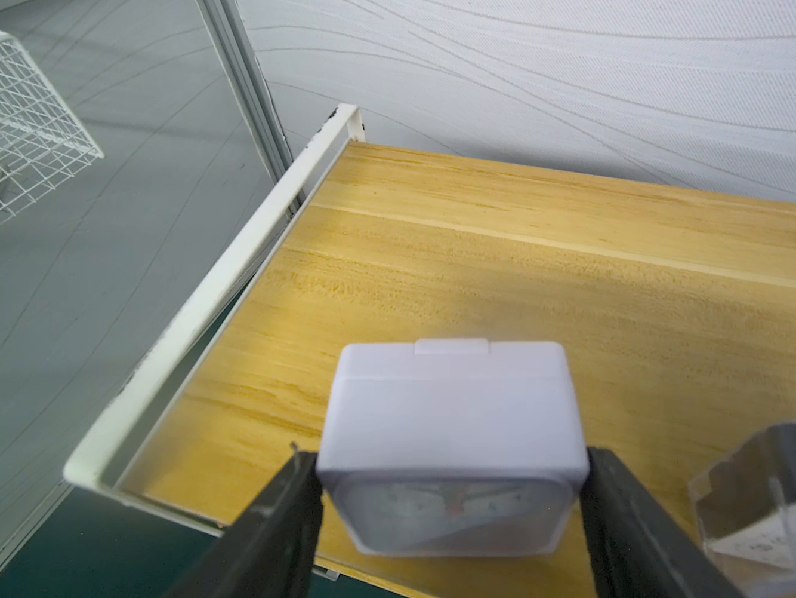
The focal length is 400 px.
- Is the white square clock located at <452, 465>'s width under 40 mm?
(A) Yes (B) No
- (B)
